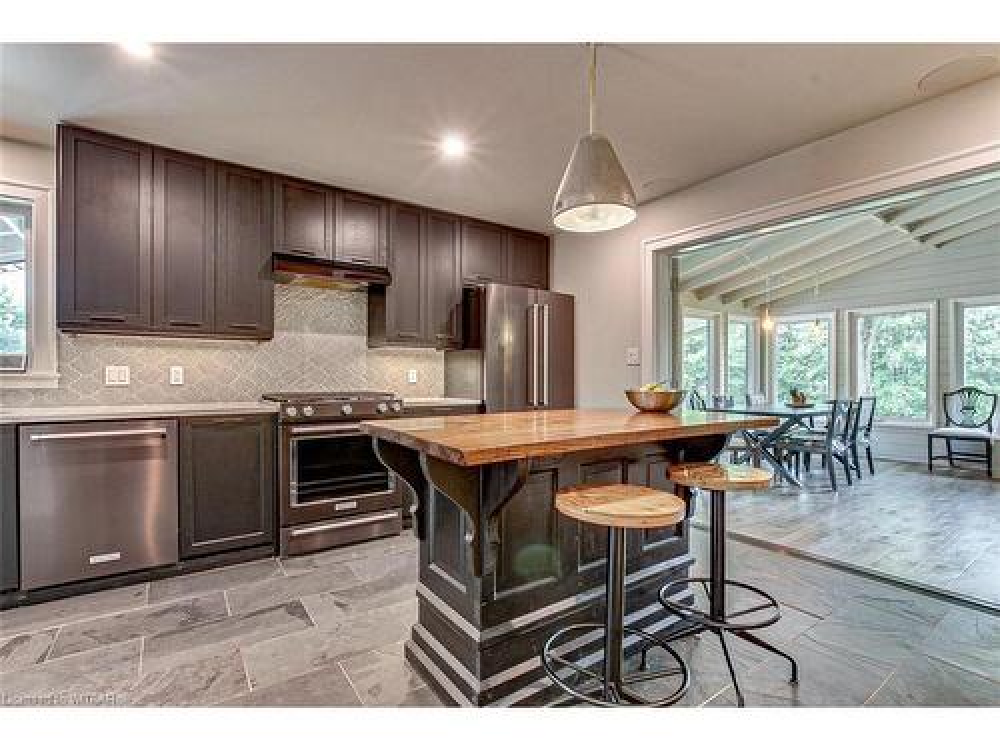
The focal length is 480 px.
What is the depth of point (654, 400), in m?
2.22
